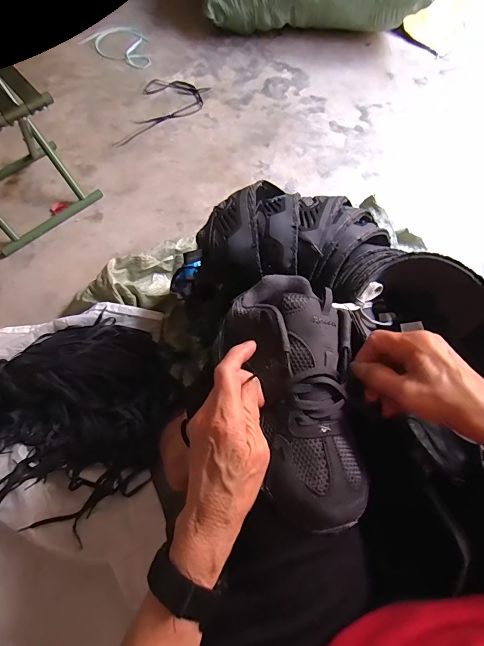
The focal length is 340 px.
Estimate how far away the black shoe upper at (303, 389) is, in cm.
31.7
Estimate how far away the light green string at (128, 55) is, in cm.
123.1
